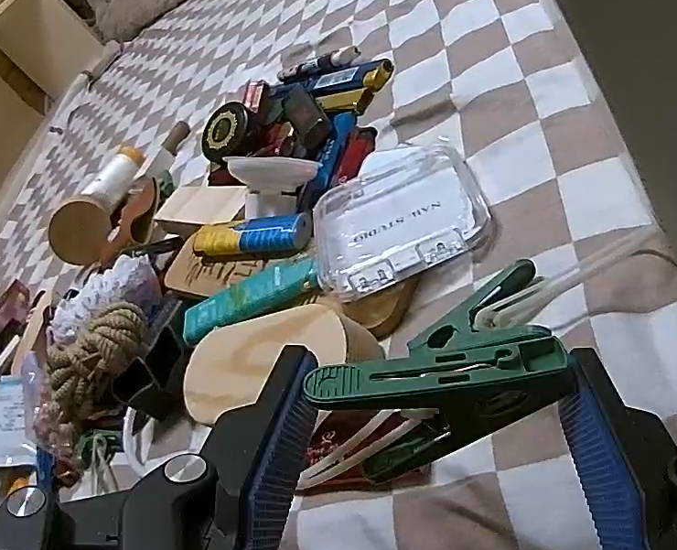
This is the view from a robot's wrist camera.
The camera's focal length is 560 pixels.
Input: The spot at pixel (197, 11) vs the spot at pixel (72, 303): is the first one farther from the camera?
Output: yes
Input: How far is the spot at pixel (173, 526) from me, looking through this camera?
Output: 7.1 centimetres
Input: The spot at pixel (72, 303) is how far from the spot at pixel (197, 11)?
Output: 76.4 centimetres
